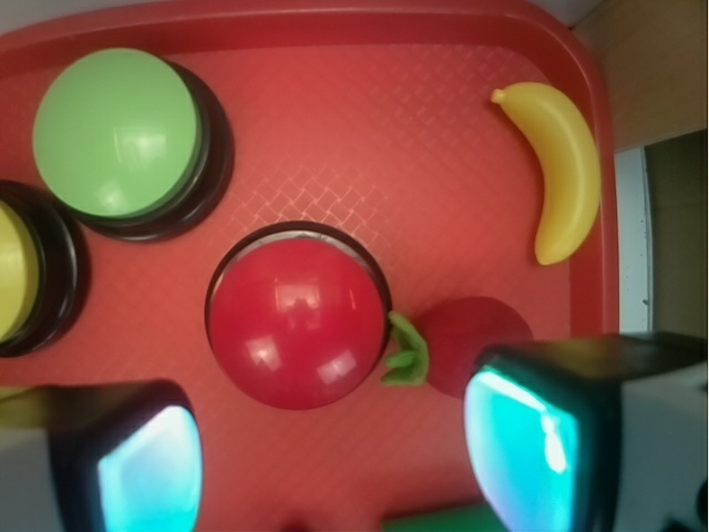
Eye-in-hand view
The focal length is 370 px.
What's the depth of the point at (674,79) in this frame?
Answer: 0.135 m.
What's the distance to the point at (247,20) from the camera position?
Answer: 0.162 m.
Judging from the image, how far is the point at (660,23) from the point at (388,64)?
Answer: 0.122 m.
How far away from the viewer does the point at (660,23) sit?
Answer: 0.133 m.
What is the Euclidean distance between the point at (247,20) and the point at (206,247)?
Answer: 0.108 m.
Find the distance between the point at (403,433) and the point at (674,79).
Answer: 0.205 m.
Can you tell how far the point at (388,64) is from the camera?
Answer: 0.178 m.
